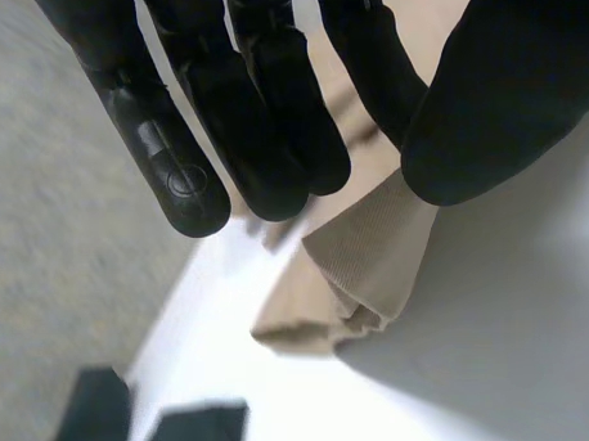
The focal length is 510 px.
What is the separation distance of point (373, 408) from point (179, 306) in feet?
1.405

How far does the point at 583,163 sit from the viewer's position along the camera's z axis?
8.53 inches

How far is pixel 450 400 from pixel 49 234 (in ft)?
1.888

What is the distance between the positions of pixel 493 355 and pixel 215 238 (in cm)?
49.0

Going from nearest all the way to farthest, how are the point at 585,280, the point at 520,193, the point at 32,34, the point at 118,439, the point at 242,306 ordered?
1. the point at 585,280
2. the point at 520,193
3. the point at 242,306
4. the point at 118,439
5. the point at 32,34

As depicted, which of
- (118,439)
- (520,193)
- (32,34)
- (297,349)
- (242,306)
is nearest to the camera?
(520,193)

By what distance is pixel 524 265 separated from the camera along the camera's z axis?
0.709 feet

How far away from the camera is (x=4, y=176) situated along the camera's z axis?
62.6 cm

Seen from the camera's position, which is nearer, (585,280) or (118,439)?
(585,280)

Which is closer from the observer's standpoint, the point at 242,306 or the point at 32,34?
the point at 242,306

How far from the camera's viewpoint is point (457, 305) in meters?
0.238

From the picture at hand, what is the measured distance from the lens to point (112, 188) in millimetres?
675

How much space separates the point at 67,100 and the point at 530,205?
0.592 m

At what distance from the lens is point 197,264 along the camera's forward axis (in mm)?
672

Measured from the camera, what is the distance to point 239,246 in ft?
1.821

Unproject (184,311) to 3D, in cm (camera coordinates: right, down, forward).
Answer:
(-13.0, 10.9, 61.1)

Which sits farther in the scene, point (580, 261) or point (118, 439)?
point (118, 439)

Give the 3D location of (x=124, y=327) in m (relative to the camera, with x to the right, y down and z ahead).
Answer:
(-0.227, 0.143, 0.689)

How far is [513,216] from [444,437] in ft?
0.348

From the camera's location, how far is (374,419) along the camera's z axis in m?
0.247

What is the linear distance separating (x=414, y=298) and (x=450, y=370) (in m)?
0.051

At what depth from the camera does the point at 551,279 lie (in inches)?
7.93

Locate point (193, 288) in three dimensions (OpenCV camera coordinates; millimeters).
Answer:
(-123, 83, 627)
